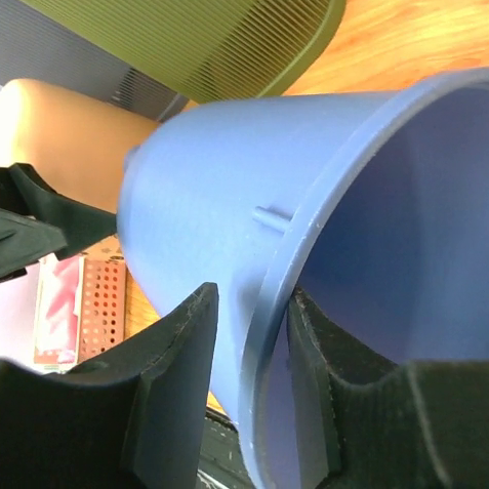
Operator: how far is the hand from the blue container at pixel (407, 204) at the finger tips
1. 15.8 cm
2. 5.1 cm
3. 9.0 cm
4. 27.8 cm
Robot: 1. 15.8 cm
